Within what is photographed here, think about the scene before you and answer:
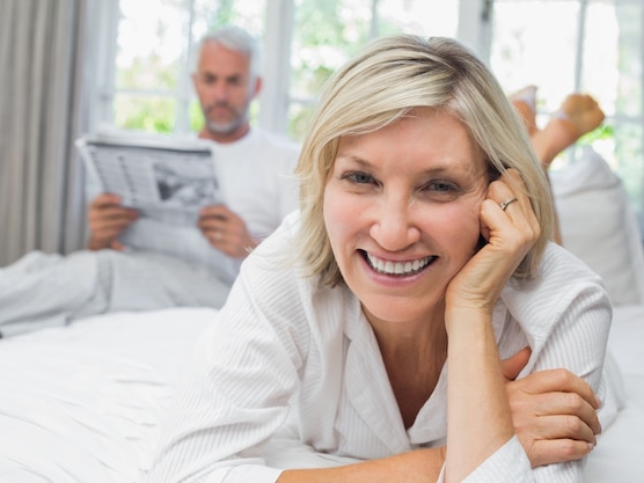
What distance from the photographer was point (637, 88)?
314 cm

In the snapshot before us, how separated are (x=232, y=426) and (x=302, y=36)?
2.64m

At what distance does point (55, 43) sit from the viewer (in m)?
3.67

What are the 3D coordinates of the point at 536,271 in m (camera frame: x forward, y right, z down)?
(1.29, 0.31, 0.04)

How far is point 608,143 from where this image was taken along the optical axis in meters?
3.32

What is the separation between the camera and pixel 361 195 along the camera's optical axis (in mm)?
1206

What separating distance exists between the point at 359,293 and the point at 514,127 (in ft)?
1.04

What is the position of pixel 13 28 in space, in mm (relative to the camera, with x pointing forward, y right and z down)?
(3687, -1279, -883)

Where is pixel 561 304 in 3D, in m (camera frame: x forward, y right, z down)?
(1.22, 0.33, 0.09)

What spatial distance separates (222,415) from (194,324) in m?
0.96

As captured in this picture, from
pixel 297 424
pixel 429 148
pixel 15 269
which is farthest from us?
pixel 15 269

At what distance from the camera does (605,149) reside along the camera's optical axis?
3.33 meters

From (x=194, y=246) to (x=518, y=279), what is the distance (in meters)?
1.78

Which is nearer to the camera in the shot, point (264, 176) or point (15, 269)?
point (15, 269)

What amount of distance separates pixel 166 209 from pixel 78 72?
108 centimetres

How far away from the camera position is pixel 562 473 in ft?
3.79

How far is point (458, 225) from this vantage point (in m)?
1.20

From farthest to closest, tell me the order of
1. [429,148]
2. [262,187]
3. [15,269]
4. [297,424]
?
[262,187], [15,269], [297,424], [429,148]

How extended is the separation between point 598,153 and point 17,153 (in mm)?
2283

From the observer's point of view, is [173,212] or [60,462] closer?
[60,462]

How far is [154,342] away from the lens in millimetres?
1977

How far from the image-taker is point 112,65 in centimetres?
393
